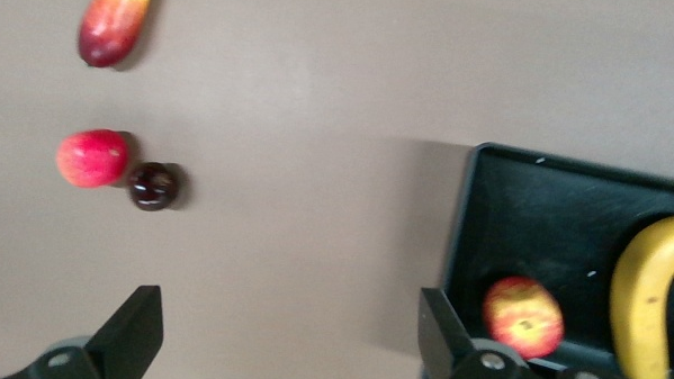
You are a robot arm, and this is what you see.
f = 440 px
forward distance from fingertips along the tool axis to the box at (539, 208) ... 30.2 centimeters.
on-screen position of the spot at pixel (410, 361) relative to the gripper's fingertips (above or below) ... Below.
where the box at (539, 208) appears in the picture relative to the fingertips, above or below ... Above.
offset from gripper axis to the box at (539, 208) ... Right by 24.9 centimeters, then down by 3.3 centimeters.
